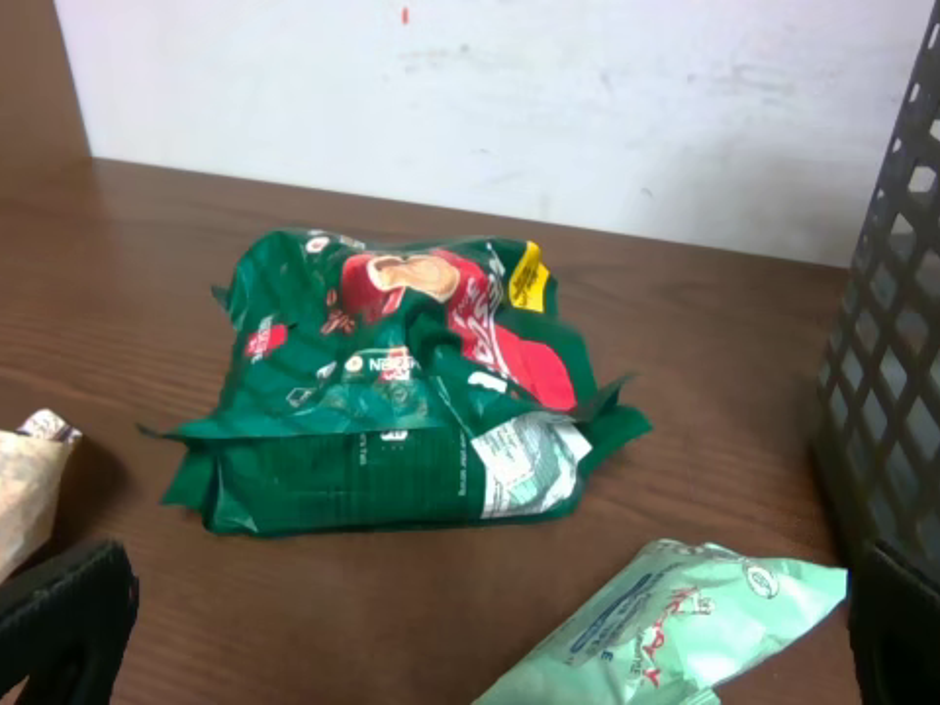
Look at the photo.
Query: Seen from the wrist camera, if a straight sideways move brings the gripper against the pale green packet near x=700, y=610, which side of the pale green packet near x=700, y=610, right or left, stays untouched?
Result: right
Query: Would the pale green packet near x=700, y=610 appear on the right or left if this photo were shown unmirrored?
Result: right
